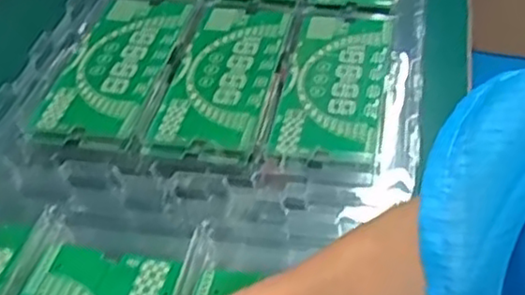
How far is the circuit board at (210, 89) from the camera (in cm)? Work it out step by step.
Opposite edges: (240, 8), (195, 153)
Actual size ≈ 17.8 cm
Size in pixels = √((240 - 195)² + (153 - 8)²) = 152 px
Focal length ≈ 680 px
Distance = focal length × actual size / size in pixels = 680 × 17.8 / 152 = 79.6 cm
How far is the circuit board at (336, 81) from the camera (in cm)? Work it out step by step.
Opposite edges: (342, 17), (319, 160)
Actual size ≈ 16.9 cm
Size in pixels = √((342 - 319)² + (160 - 17)²) = 145 px
Distance = focal length × actual size / size in pixels = 680 × 16.9 / 145 = 79.3 cm
